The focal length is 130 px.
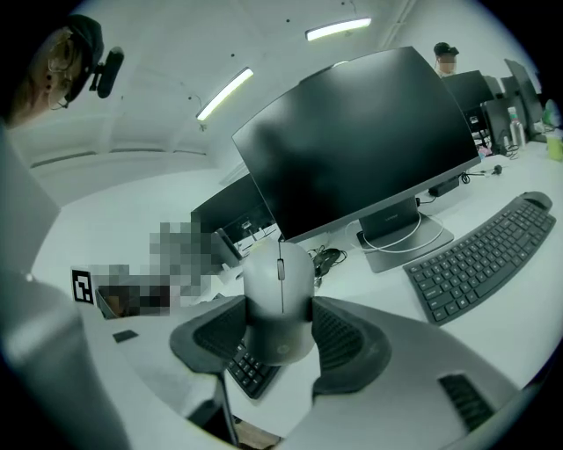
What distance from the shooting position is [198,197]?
248.3cm

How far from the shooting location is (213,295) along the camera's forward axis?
0.581m

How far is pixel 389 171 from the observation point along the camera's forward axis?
202 mm

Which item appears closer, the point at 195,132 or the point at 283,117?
the point at 283,117

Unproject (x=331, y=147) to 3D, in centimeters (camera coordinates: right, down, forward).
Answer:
(9.8, -16.0, 22.8)

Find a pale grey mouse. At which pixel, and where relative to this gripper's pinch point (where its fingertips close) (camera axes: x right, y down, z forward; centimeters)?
[280, 302], offset (0.6, 0.3, -1.5)

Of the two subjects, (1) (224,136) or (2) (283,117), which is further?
(1) (224,136)

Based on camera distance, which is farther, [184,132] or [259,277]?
[184,132]

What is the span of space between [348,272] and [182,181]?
10.339ft

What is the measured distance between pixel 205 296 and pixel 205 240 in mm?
330

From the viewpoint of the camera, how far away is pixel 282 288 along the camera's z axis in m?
0.095

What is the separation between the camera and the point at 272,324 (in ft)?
0.284

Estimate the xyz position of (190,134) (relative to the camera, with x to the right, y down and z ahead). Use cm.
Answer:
(-209.6, -216.1, 233.3)

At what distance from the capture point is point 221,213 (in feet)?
2.852

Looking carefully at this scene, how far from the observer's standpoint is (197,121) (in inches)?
80.79

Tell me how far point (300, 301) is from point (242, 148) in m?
0.342

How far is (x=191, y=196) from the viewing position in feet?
7.696

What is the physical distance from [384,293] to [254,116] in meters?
0.473
